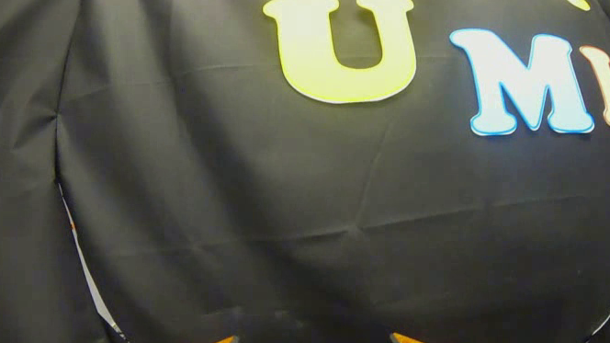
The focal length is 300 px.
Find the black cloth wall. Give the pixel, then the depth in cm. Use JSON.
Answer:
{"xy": [311, 222], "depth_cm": 56.6}

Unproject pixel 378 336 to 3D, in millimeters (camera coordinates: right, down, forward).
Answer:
(165, 417, 563)

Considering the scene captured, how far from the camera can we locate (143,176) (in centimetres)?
51.8

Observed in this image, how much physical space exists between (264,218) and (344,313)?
11.40 inches

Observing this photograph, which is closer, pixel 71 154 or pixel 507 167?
pixel 71 154

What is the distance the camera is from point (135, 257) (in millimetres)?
505

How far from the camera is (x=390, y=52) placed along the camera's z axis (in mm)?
579

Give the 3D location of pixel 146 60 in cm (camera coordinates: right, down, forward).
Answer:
(-32.1, -27.4, 51.7)

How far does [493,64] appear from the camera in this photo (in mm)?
557

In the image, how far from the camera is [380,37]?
578 millimetres

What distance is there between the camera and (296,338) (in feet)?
1.845

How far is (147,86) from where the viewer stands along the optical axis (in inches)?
20.44

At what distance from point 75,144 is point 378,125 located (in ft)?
1.986

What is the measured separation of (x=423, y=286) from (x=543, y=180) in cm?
40.7

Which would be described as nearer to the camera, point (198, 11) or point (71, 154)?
point (71, 154)

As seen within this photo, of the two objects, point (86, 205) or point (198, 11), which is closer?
point (86, 205)

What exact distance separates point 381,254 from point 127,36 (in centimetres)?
76.4

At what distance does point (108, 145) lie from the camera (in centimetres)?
49.3
